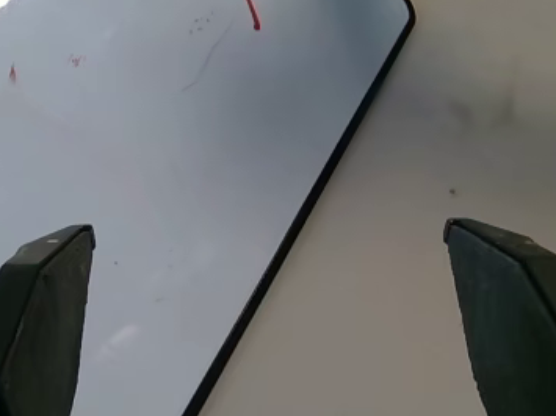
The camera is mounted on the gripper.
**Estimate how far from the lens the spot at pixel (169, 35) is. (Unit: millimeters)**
approx. 141 mm

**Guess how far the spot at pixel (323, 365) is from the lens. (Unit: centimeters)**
approx. 14.0 cm

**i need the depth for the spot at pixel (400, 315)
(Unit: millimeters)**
approx. 151 mm

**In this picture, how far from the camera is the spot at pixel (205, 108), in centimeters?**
approx. 14.3 cm

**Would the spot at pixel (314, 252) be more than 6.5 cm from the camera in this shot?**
yes

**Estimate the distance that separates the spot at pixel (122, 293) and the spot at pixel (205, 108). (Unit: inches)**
approx. 1.9 in

